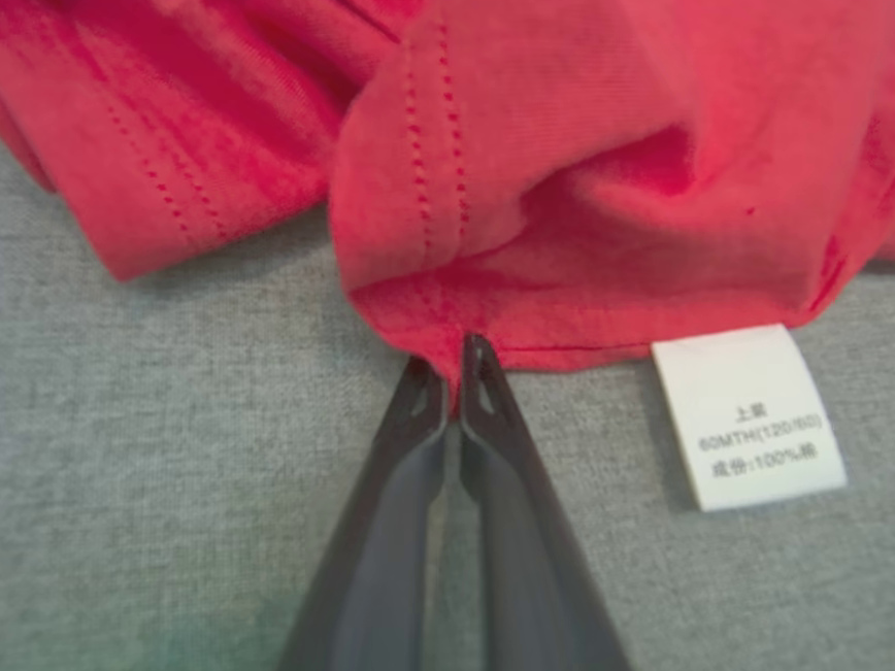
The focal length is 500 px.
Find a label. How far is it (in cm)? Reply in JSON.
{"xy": [755, 435], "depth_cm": 9.0}
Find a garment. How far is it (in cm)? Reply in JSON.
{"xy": [618, 152], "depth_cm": 7.8}
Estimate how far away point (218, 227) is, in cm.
8.1
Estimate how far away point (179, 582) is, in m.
0.072
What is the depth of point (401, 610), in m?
0.060
